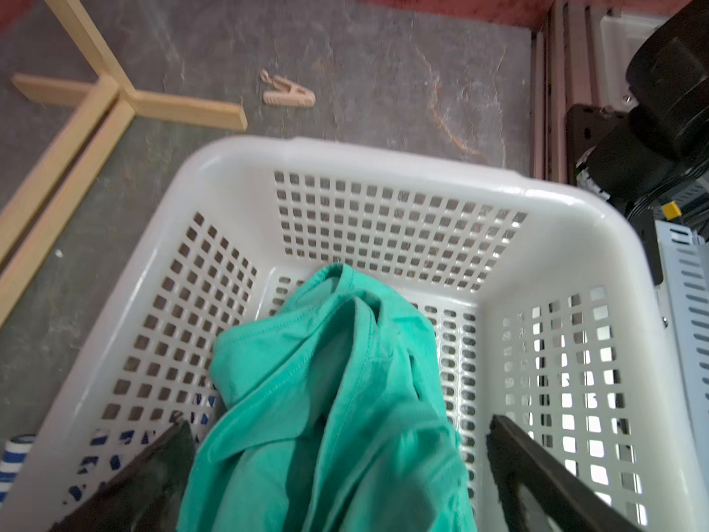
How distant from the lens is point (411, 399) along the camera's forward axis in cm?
17.1

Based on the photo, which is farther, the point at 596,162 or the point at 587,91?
the point at 587,91

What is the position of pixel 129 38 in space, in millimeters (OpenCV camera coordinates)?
(-307, -290, 391)

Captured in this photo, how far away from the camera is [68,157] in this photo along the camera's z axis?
0.275 m

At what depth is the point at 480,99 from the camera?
1.192ft

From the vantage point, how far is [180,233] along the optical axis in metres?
0.169

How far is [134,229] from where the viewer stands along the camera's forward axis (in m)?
0.278

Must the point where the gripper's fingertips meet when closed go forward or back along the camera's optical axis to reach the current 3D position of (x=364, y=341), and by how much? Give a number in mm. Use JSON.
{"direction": "forward", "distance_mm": 73}

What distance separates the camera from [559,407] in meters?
0.178

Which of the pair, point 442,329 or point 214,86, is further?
point 214,86

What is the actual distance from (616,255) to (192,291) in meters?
0.240

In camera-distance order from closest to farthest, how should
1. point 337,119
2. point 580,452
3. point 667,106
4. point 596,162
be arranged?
point 580,452
point 667,106
point 596,162
point 337,119

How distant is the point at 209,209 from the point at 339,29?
35.7 centimetres

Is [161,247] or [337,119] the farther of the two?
[337,119]

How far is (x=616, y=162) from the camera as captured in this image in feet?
0.859

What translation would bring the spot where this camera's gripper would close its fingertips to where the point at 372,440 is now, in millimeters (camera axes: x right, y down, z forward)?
(13, 35, 60)

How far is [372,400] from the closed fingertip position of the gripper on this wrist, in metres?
0.073

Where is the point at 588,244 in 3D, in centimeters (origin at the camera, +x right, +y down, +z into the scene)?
(13.3, -1.2, 17.6)

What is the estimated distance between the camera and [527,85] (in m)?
0.376

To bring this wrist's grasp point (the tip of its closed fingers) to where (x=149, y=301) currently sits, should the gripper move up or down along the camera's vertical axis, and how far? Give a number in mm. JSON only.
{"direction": "up", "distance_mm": 32}

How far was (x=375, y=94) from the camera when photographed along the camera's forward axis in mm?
361

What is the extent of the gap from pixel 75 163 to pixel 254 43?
0.843 feet

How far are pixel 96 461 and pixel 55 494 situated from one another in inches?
0.71

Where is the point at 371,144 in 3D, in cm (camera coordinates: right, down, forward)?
(1.8, -12.5, 33.0)

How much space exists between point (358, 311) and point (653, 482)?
0.145m

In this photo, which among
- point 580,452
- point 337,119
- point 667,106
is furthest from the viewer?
point 337,119

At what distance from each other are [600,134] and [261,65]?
39.8 centimetres
